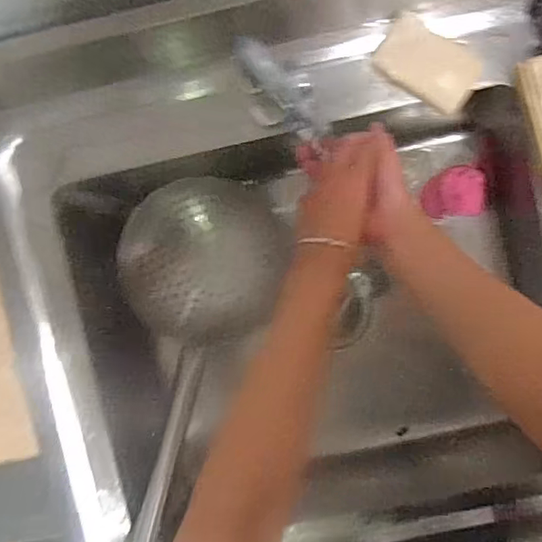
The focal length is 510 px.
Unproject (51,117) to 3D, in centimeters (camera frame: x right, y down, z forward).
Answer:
(-22.7, -16.1, 59.5)

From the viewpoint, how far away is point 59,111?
59.2cm

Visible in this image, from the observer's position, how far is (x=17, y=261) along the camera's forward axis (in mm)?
589

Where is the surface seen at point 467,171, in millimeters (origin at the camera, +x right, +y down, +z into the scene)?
(260, -129, 640)

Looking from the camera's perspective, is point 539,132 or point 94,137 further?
point 94,137

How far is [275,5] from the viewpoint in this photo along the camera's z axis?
0.524m

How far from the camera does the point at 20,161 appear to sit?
23.58 inches

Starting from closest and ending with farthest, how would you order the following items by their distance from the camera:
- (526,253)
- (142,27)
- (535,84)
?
1. (535,84)
2. (142,27)
3. (526,253)

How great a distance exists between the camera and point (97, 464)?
0.578m

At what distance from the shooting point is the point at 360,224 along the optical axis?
17.65 inches

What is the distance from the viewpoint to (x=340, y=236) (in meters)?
0.447

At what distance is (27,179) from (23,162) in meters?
0.018

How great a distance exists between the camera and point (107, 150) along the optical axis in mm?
600

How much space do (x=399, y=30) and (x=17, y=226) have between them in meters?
0.445

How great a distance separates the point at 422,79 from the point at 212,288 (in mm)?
393

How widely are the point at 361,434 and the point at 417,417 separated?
82 millimetres

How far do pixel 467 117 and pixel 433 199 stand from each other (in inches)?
4.41

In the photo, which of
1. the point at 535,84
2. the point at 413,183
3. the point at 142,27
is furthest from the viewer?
the point at 413,183

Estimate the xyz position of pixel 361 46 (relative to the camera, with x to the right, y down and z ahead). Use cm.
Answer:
(9.4, -22.2, 50.7)

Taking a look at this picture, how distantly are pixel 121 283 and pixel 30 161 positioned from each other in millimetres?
183

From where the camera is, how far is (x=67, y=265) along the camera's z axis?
0.601m

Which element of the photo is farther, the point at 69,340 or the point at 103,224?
the point at 103,224

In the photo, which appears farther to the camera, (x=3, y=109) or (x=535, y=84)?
(x=3, y=109)
